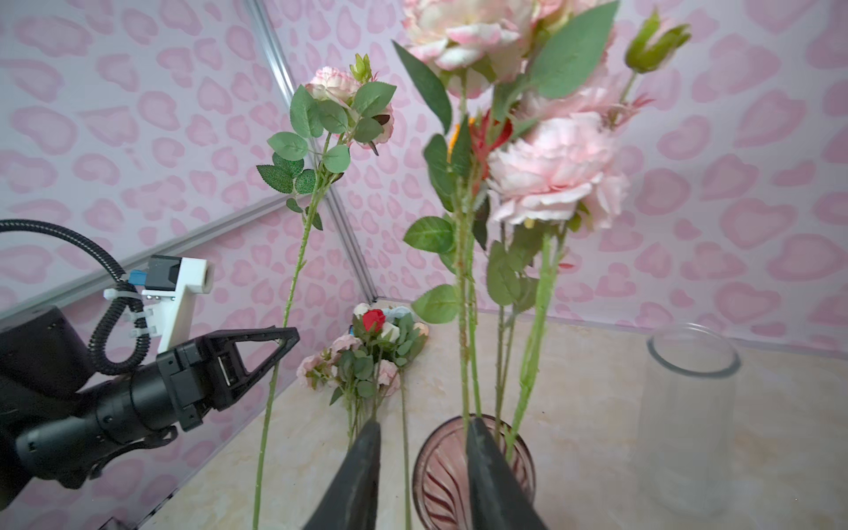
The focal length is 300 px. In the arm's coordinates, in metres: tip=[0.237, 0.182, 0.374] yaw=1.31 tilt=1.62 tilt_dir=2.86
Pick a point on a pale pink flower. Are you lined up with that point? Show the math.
Pale pink flower: pixel (339, 92)
Spot straight below the gripper: below the image
Gap right in the image ≈ -0.034 m
Gap up in the image ≈ 0.245 m
Image right, in the arm's axes = (cos(yaw), sin(yaw)) = (cos(1.31), sin(1.31)) = (0.258, 0.966)
Image up, in the arm's axes = (-sin(yaw), cos(yaw)) = (-0.966, 0.258)
Move = gap right · image right + gap up · image up = -0.034 · (0.258, 0.966) + 0.245 · (-0.966, 0.258) = (-0.245, 0.030) m
New position = tip + move = (0.237, 0.182) + (-0.245, 0.030) = (-0.008, 0.212) m
Length of the move = √((-0.245)² + 0.030²) = 0.247 m
Lined up (within 0.02 m)? 0.247 ≥ 0.02, so no
